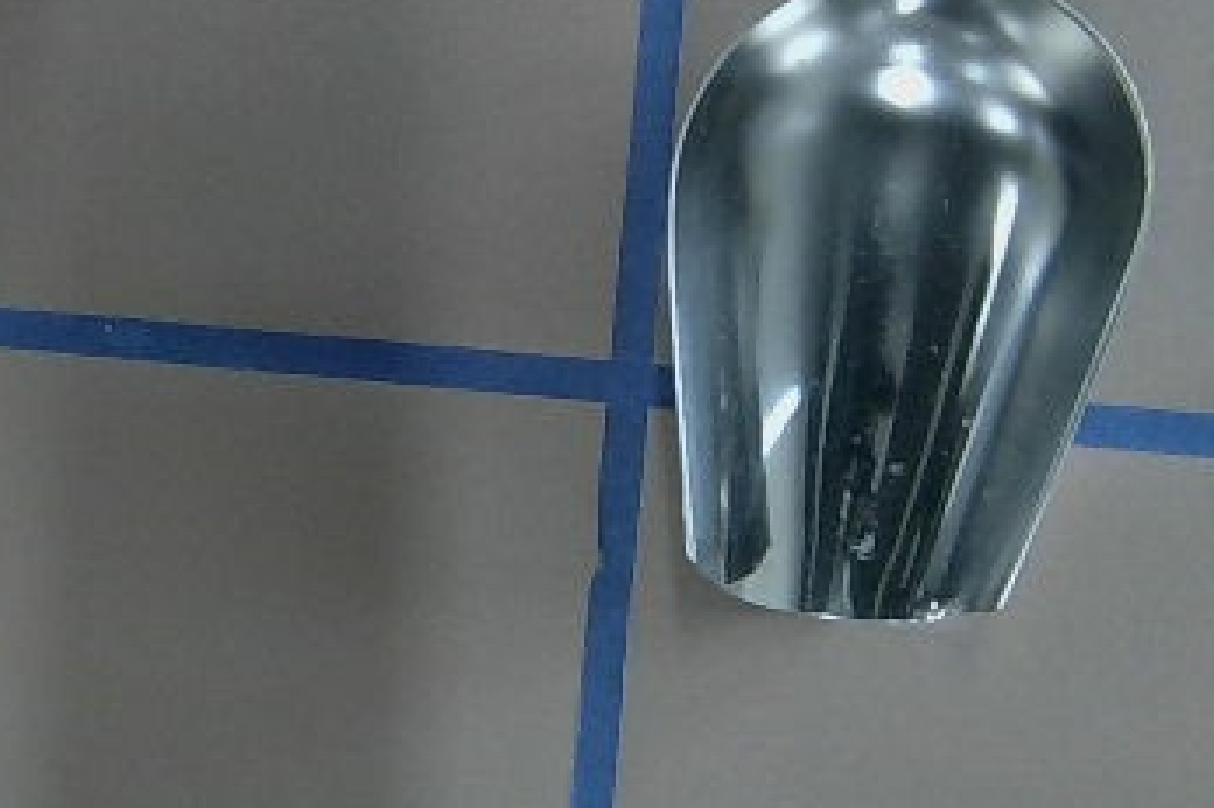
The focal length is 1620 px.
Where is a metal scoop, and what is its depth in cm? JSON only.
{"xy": [911, 162], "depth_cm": 33.9}
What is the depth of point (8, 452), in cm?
39.6
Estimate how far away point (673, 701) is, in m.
0.379
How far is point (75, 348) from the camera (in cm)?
39.5
